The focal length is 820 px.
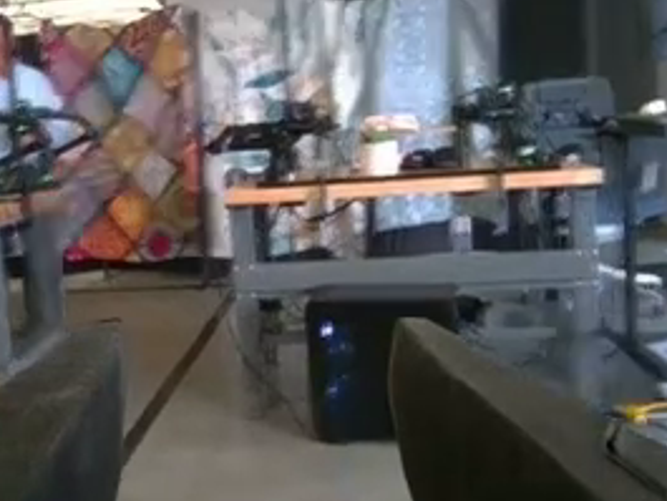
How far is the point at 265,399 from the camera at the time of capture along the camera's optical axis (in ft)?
9.926

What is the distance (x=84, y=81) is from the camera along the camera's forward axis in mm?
5079

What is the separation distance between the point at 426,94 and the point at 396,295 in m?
1.498

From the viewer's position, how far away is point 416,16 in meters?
3.838

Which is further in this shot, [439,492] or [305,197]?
[305,197]

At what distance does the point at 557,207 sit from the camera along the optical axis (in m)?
2.887

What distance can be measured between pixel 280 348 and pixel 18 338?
1123mm

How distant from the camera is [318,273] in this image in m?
2.827

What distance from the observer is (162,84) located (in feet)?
16.463

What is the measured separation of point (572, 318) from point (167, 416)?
4.827 ft

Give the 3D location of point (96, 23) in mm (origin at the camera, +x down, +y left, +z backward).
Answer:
(-1462, 1523, -5023)

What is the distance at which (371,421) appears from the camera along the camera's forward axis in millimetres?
2751

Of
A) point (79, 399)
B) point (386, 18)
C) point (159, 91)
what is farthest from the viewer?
point (159, 91)

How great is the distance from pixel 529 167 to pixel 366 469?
3.558 ft

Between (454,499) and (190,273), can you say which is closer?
(454,499)

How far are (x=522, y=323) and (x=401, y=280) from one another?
2.019 ft

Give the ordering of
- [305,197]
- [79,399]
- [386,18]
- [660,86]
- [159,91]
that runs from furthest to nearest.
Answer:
1. [159,91]
2. [386,18]
3. [660,86]
4. [305,197]
5. [79,399]

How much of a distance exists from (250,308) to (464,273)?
2.466 feet

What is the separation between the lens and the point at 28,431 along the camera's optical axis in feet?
0.225

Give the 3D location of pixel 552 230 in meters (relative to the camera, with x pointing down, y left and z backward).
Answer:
(-0.072, -0.719, -2.909)

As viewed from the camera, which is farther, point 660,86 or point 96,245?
point 96,245

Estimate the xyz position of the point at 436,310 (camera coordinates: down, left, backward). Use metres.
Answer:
(0.188, -0.311, -2.680)

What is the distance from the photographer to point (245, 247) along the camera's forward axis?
285.1 cm
